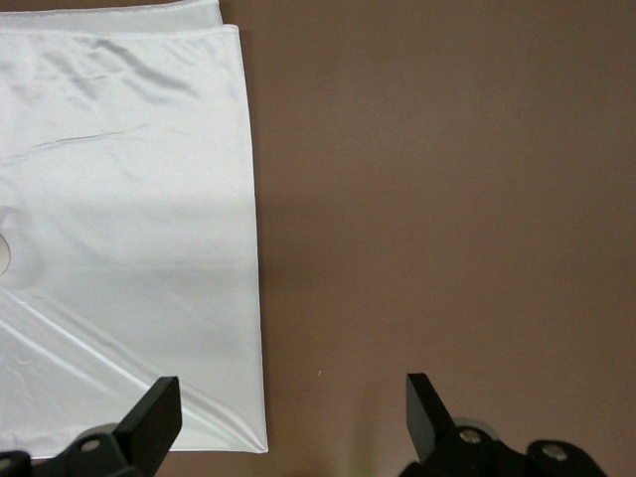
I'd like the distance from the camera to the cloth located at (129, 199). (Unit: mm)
Depth: 578 millimetres.
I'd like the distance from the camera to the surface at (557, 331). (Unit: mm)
Depth: 616 millimetres.
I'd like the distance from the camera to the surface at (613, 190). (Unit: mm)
Depth: 568 millimetres.
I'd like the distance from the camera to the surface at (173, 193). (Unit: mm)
Depth: 575 millimetres.
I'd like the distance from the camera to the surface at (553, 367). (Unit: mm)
Depth: 630 millimetres.
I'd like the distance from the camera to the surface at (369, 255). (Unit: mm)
Depth: 593 millimetres.
